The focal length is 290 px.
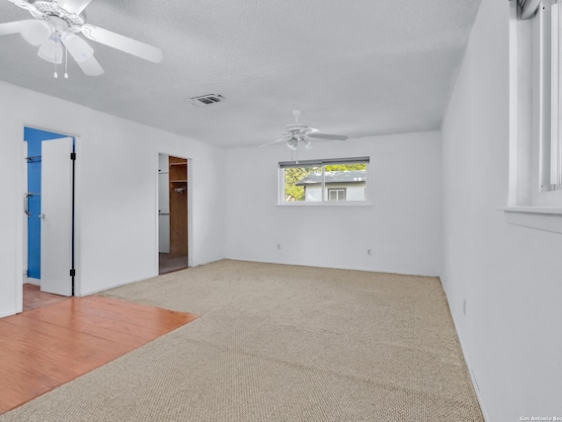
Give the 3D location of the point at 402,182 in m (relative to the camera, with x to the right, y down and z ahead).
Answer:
(2.04, -0.48, 4.88)

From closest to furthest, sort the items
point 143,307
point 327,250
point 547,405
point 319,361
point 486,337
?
point 547,405 → point 486,337 → point 319,361 → point 143,307 → point 327,250

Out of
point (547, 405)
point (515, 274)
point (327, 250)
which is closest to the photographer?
point (547, 405)

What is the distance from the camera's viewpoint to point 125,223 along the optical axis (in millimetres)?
4215

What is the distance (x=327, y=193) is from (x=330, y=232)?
76cm

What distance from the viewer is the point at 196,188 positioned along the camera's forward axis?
5.54 meters

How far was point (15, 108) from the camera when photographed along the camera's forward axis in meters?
3.09

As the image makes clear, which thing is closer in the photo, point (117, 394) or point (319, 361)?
point (117, 394)

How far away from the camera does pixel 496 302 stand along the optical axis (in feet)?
4.35

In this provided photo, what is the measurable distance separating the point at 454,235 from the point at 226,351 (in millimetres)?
2309

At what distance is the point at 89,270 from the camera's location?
374 cm

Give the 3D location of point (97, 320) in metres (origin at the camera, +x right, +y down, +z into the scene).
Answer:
(-1.79, 1.07, 2.92)

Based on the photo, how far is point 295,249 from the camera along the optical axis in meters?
5.69

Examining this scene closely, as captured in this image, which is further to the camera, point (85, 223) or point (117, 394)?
point (85, 223)

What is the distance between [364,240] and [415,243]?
0.81 m

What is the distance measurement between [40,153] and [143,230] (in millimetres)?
1731

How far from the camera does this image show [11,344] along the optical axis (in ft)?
7.97

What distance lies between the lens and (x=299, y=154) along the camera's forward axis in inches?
222

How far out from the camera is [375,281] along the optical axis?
435 cm

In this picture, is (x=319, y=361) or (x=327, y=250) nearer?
(x=319, y=361)

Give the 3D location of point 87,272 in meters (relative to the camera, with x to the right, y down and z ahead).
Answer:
(-2.40, 0.76, 3.71)

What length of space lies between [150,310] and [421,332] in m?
2.68

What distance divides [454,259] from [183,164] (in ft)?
19.1
